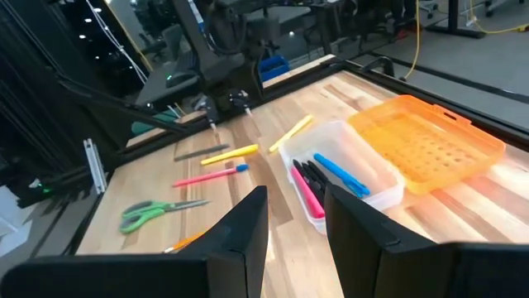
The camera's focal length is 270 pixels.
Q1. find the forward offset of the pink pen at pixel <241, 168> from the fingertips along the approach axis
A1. 394 mm

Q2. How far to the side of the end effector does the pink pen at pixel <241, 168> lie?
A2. 68 mm left

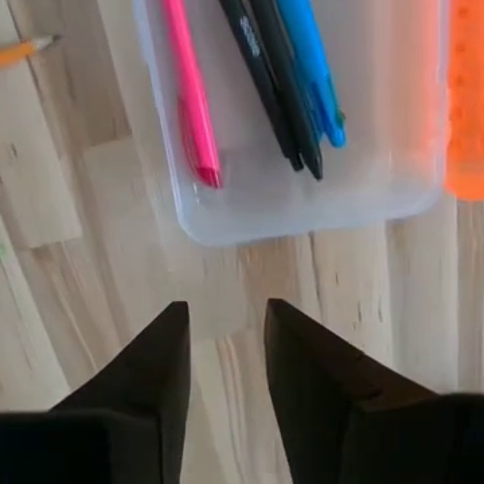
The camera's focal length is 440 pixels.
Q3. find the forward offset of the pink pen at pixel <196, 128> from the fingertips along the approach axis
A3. 139 mm

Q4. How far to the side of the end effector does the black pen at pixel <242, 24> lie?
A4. 18 mm right

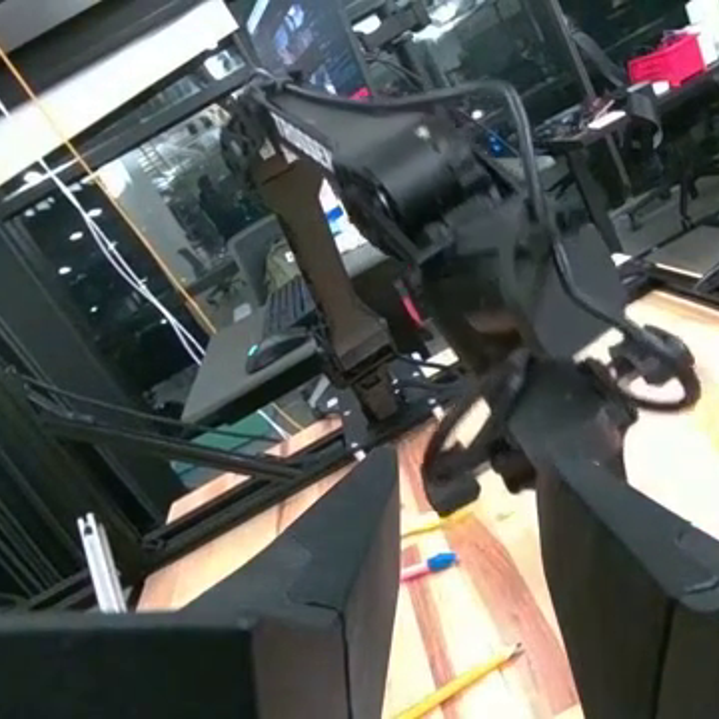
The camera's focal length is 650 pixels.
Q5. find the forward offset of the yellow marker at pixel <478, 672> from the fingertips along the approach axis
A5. 224 mm

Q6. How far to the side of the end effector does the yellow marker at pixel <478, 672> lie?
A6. 37 mm right

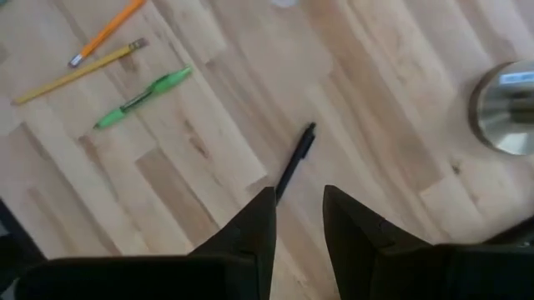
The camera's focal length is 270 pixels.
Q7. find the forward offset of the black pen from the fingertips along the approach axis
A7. 189 mm

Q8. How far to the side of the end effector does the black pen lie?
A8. 30 mm right

